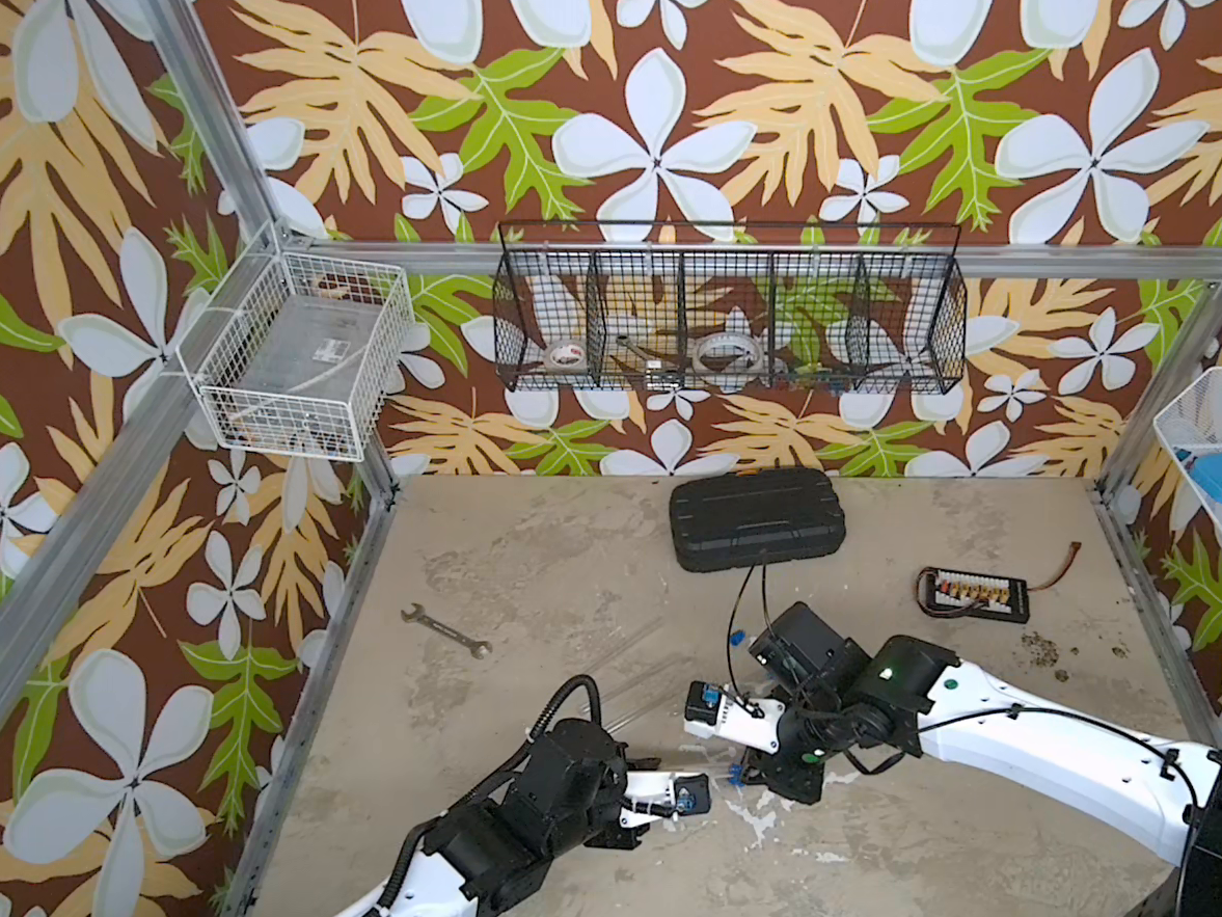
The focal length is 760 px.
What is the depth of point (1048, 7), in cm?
76.0
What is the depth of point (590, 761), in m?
0.620
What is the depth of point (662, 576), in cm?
111.4
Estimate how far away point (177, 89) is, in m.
0.787
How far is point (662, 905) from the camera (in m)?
0.836
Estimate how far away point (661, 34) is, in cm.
77.4
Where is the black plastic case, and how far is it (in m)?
(743, 517), 1.102 m
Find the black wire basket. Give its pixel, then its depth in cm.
(634, 307), 101.8 cm
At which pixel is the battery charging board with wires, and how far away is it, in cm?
(943, 590), 107.9 cm
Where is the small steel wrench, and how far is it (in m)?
(417, 614), 1.074 m
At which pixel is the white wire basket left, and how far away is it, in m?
(297, 349), 0.870 m
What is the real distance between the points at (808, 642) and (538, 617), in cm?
54.8
